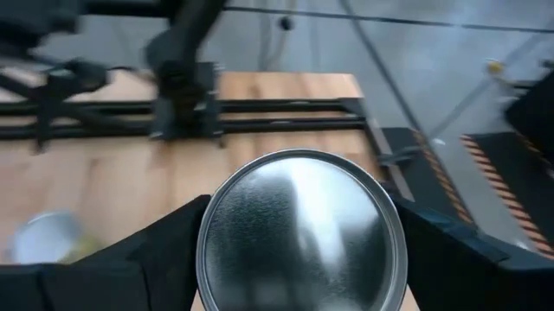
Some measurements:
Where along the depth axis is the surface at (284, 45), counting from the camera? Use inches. 85.0 inches
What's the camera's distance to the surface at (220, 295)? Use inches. 3.4 inches
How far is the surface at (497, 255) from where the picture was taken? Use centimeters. 6.1 centimeters
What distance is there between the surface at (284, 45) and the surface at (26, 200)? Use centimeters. 202.2 centimeters
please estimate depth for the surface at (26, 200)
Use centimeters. 42.5 centimeters
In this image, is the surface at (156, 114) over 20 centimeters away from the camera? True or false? true
